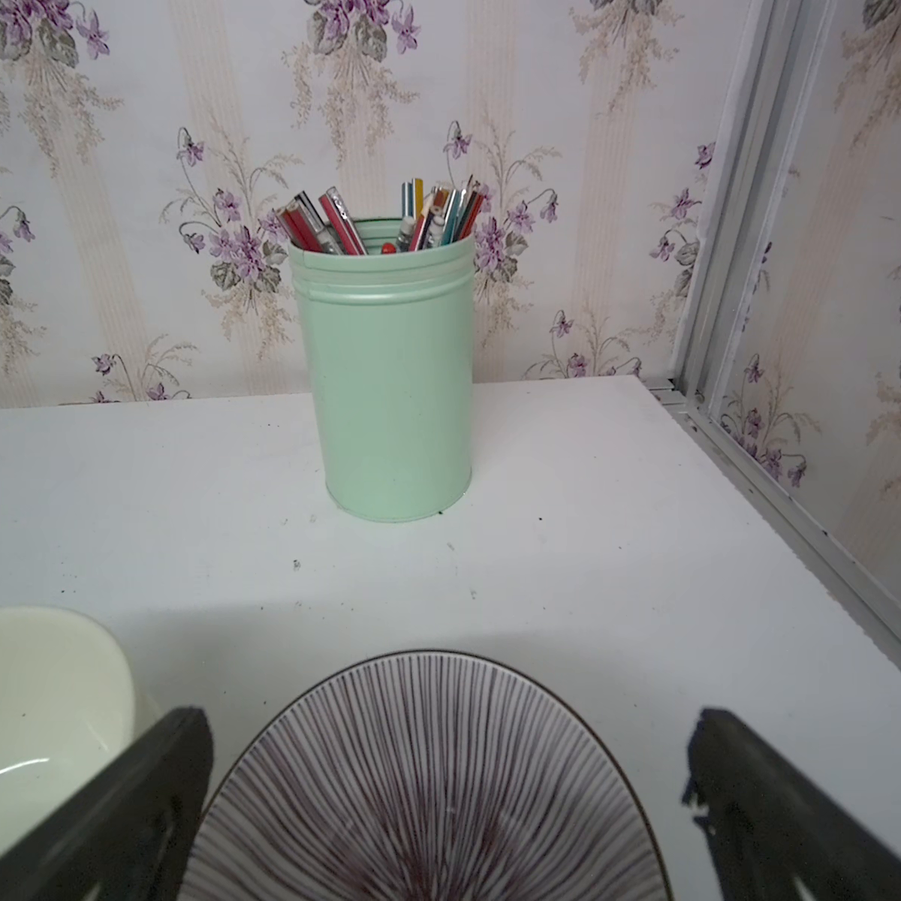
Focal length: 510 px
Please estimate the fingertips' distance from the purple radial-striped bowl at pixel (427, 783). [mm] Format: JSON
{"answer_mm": 87}
